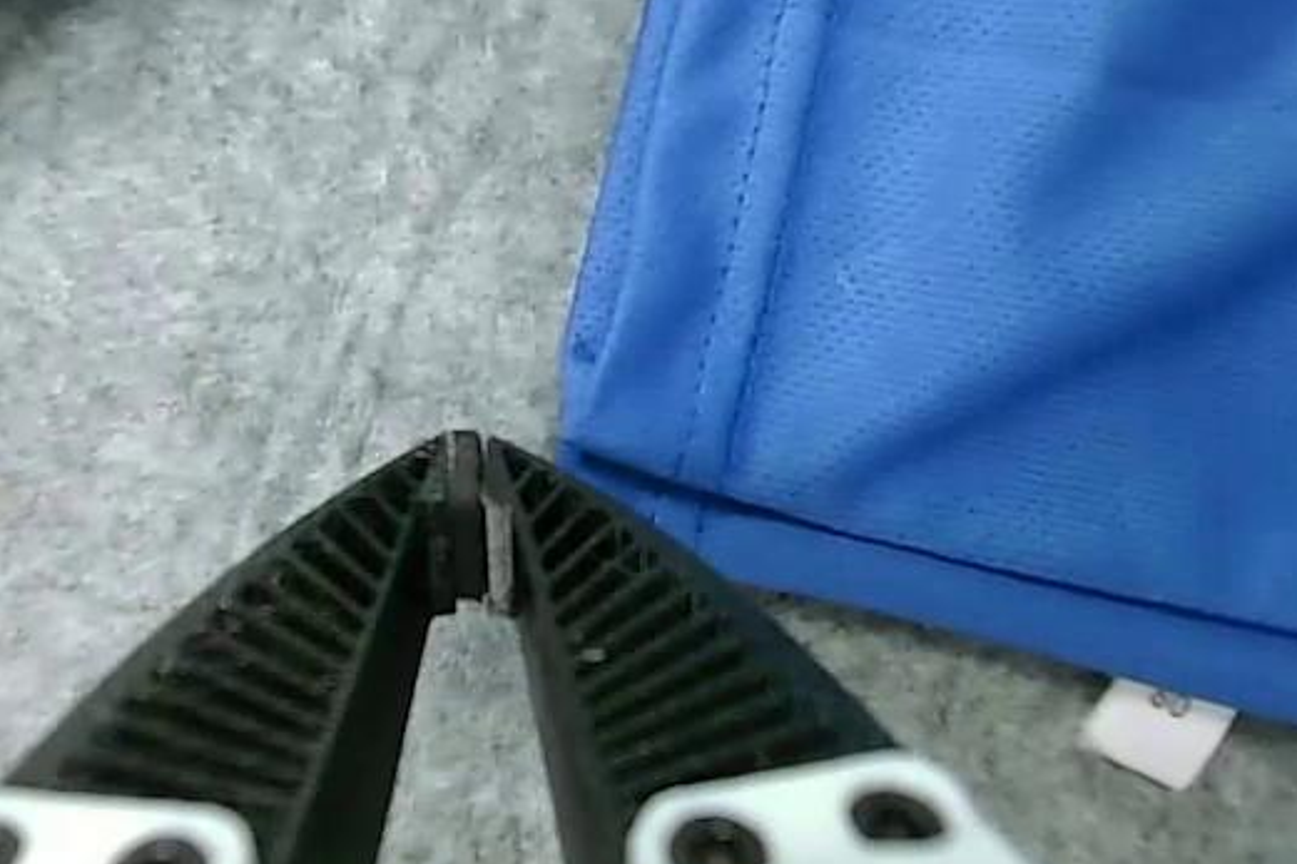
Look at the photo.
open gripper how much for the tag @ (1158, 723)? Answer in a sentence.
It measures about 1.5cm.

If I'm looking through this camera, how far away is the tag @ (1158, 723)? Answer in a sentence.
That's 13.4cm.

